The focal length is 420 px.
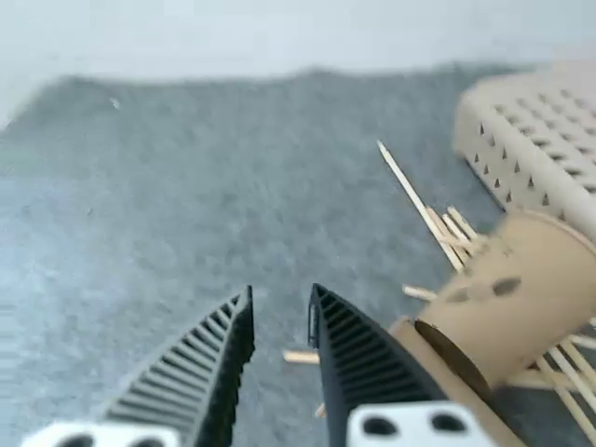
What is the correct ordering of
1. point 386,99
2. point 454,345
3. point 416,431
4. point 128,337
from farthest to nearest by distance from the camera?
point 386,99 > point 128,337 > point 454,345 > point 416,431

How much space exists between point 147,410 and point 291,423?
7.39 inches

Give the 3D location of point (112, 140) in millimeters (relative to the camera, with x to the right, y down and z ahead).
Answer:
(-194, -90, 441)

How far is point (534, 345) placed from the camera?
0.649 ft

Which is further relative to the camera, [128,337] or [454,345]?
[128,337]

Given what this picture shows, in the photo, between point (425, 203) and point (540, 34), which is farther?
point (540, 34)

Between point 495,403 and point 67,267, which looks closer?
point 495,403

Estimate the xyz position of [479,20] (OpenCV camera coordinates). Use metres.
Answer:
(0.189, -0.215, 0.441)

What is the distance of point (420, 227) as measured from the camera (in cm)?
31.0

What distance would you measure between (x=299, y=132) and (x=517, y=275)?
246 mm

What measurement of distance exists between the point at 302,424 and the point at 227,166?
9.00 inches

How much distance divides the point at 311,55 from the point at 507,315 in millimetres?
393

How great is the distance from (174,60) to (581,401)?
0.529 meters

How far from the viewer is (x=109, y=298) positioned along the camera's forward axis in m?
0.320

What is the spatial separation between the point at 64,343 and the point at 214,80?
12.17 inches

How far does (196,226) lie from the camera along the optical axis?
1.136 feet

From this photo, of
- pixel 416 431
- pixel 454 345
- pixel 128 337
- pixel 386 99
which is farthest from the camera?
pixel 386 99

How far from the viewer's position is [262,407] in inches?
10.00

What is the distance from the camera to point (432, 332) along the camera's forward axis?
202 millimetres

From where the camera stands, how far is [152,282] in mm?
321

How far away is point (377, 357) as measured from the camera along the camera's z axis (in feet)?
0.306

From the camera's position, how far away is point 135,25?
0.520 meters

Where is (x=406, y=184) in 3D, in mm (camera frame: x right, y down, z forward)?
(87, -33, 337)
